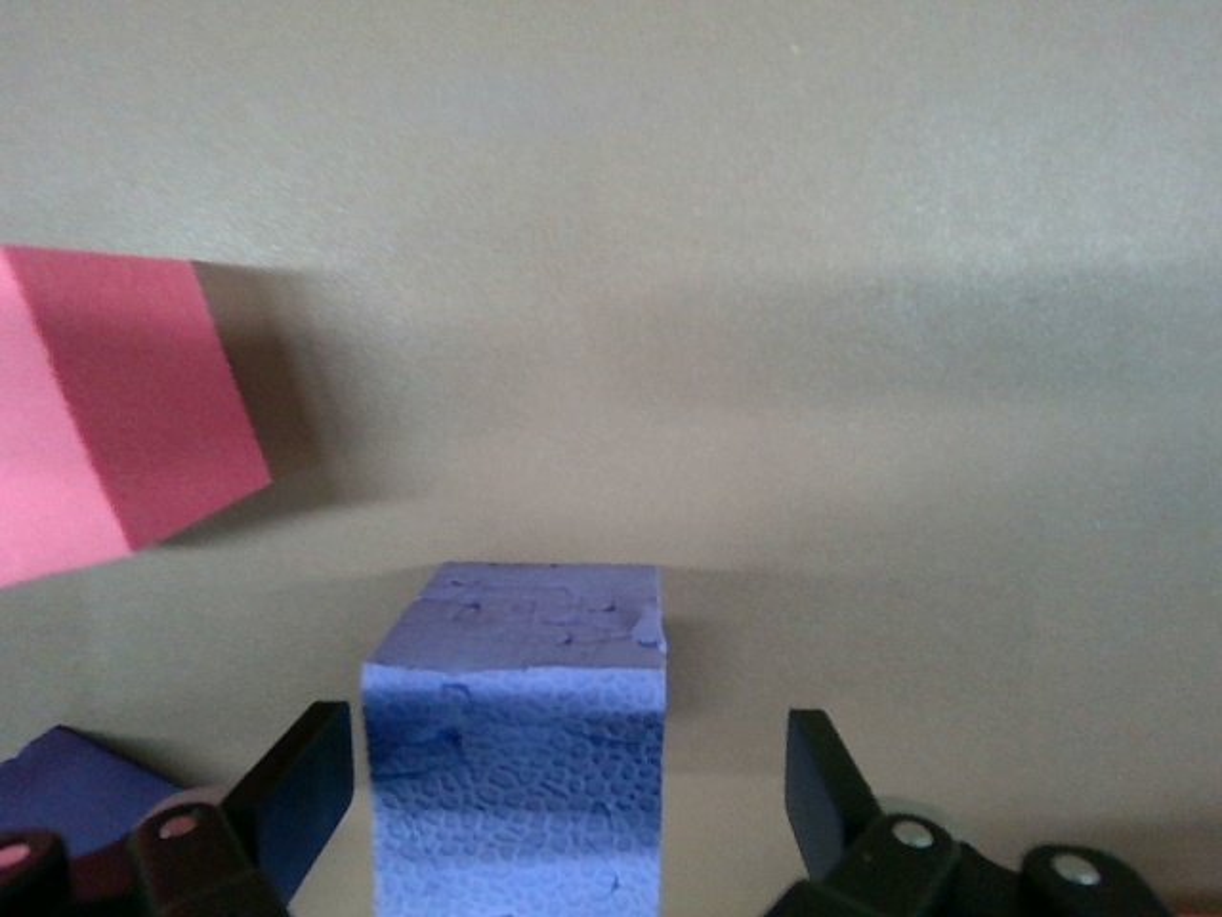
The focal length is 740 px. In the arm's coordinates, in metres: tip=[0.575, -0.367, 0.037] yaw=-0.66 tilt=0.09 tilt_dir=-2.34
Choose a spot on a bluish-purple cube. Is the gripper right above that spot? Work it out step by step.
Bluish-purple cube: at (516, 688)
Spot straight below the gripper: (570, 746)
Gap right in the picture: about -0.008 m
Gap up in the picture: about 0.024 m
Picture right, in the arm's axes = (cos(yaw), sin(yaw)) = (cos(-0.66), sin(-0.66)) = (0.790, -0.613)
Picture up, in the arm's axes = (-sin(yaw), cos(yaw)) = (0.613, 0.790)
Move = gap right * picture right + gap up * picture up = -0.008 * (0.790, -0.613) + 0.024 * (0.613, 0.790) = (0.008, 0.024) m
New position = tip + move = (0.575, -0.367) + (0.008, 0.024) = (0.583, -0.343) m
Distance to move = sqrt(0.008^2 + 0.024^2) = 0.025 m
Lined up (within 0.02 m)? 0.025 >= 0.02, so no
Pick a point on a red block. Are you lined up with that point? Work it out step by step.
Red block: at (128, 440)
Spot straight below the gripper: (570, 746)
Gap right in the picture: about -0.086 m
Gap up in the picture: about 0.071 m
Picture right, in the arm's axes = (cos(yaw), sin(yaw)) = (cos(-0.66), sin(-0.66)) = (0.790, -0.613)
Picture up, in the arm's axes = (-sin(yaw), cos(yaw)) = (0.613, 0.790)
Move = gap right * picture right + gap up * picture up = -0.086 * (0.790, -0.613) + 0.071 * (0.613, 0.790) = (-0.024, 0.109) m
New position = tip + move = (0.575, -0.367) + (-0.024, 0.109) = (0.551, -0.258) m
Distance to move = sqrt((-0.024)^2 + 0.109^2) = 0.112 m
Lined up (within 0.02 m)? 0.112 >= 0.02, so no
